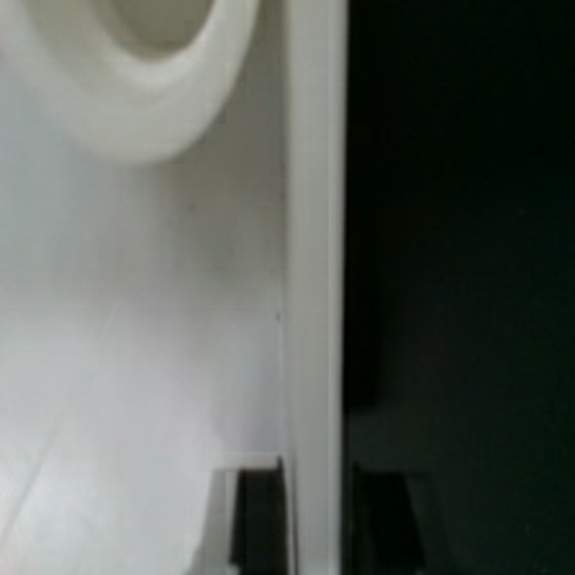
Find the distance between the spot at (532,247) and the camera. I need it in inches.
3.9 in
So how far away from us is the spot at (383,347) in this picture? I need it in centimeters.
10.1 cm
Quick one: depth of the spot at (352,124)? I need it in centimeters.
9.0 cm
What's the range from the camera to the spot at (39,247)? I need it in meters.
0.093 m
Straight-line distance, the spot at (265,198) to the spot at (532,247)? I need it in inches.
2.6 in
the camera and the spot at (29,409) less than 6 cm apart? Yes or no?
no
